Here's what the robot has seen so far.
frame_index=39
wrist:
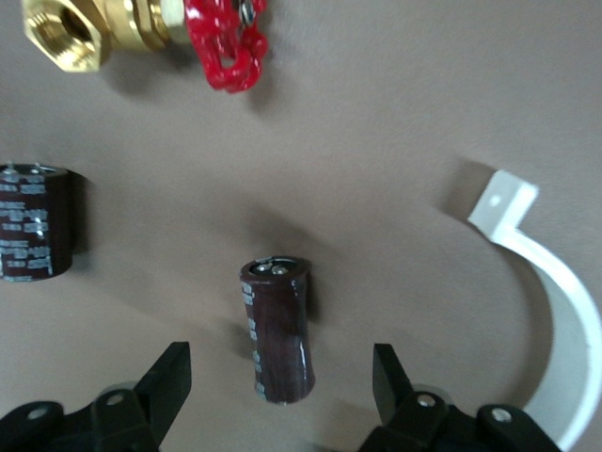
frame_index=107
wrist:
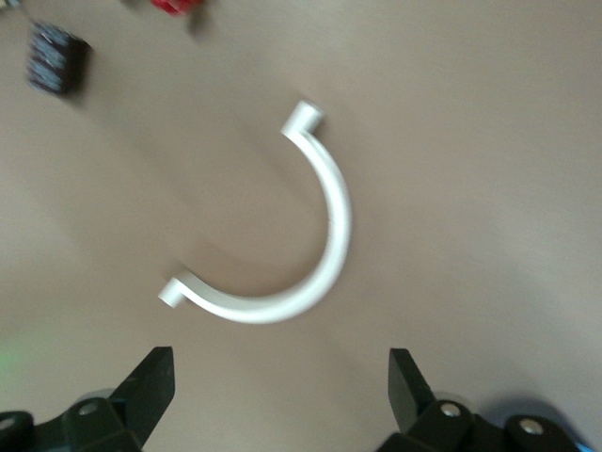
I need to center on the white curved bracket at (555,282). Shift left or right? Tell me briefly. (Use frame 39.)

Right, I think.

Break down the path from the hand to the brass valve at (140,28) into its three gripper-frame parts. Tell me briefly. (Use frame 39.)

It's 4.4 cm left, 13.3 cm up and 3.2 cm back.

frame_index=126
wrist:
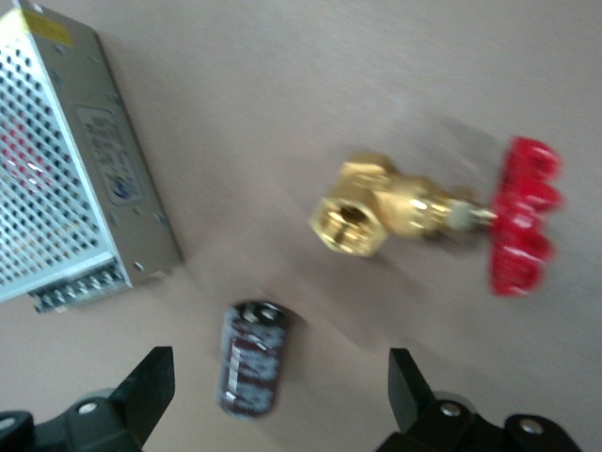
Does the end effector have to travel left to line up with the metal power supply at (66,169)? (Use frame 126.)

Yes

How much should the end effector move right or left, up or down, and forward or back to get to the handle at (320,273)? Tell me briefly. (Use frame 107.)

2.2 cm right, 2.1 cm up and 10.7 cm forward to get there.

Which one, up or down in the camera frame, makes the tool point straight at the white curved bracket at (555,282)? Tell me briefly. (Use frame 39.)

It has to go up to point at the white curved bracket at (555,282).

